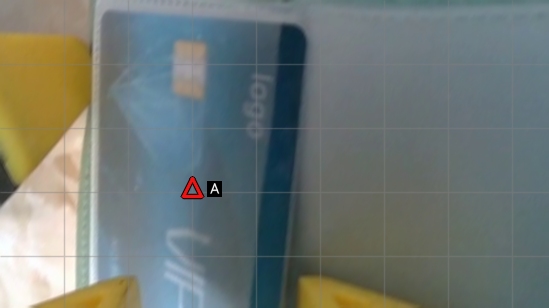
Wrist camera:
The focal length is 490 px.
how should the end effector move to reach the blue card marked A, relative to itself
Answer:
You'd move 0.2 inches to the left, 0.4 inches up and 0.9 inches forward.
